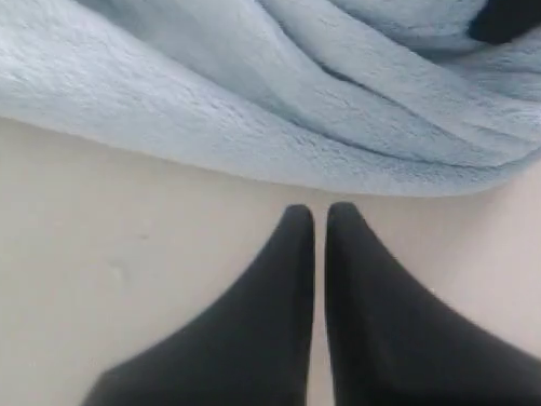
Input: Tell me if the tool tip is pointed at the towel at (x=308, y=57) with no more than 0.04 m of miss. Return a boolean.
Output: true
